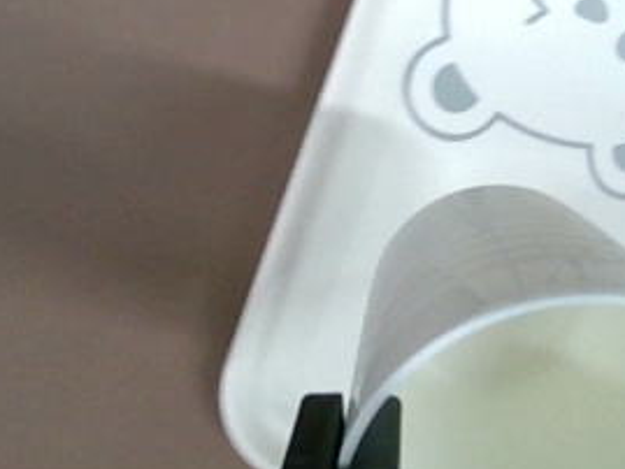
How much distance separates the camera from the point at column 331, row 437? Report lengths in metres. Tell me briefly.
It's about 0.150 m away.
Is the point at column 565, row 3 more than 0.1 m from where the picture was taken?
Yes.
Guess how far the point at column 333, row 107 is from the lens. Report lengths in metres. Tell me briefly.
Approximately 0.262 m.
